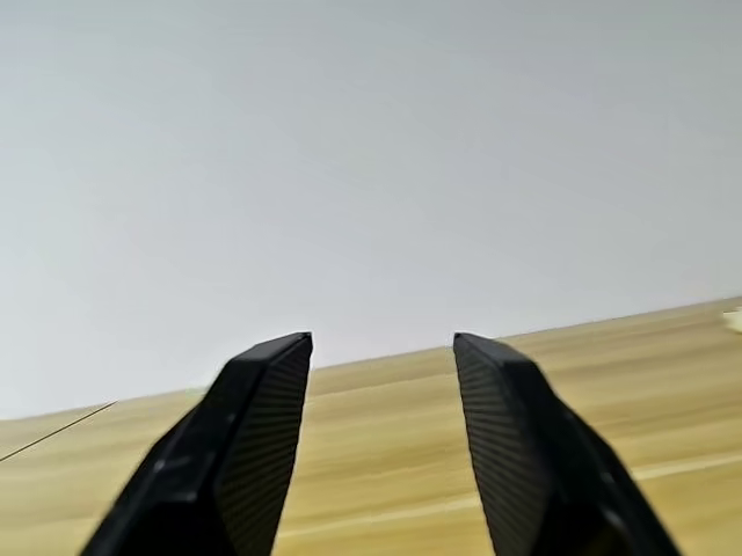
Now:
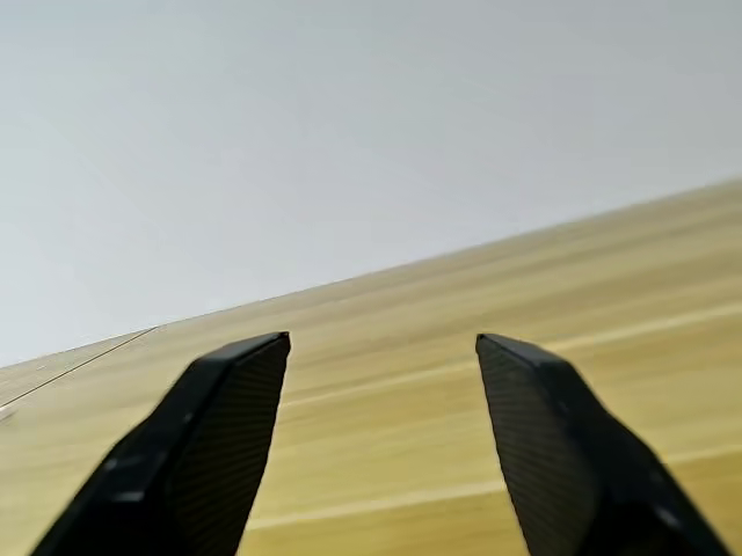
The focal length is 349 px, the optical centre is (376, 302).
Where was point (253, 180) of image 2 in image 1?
[234, 282]
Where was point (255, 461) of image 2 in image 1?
on the gripper
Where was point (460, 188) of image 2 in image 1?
[424, 306]
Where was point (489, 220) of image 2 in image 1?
[449, 336]
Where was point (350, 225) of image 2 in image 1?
[322, 329]
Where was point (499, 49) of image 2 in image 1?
[458, 201]
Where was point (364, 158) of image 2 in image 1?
[340, 273]
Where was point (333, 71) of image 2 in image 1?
[319, 202]
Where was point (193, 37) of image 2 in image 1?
[197, 161]
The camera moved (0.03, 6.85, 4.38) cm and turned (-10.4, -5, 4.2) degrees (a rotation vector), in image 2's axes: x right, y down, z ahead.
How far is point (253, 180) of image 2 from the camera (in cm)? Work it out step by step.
In image 1: (234, 282)
Lens distortion: small
Without the rotation = (234, 282) rotated by (10.4, 5, -4.2) degrees = (262, 228)
Shift in y = 228 - 180 = 48 px
Pixels from centre = 228 - 302 = -74 px
Depth = (focal length * move down - pixels from centre * move ahead) / shift = (349 * 6.85 - (-74) * 4.38) / 48 = (2390.65 - (-324.12)) / 48 = 2714.77 / 48 = 56.6 cm
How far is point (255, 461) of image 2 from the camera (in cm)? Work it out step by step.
In image 1: it moves with the camera, so can't triangulate
Depth by eye ≈ 8.1 cm
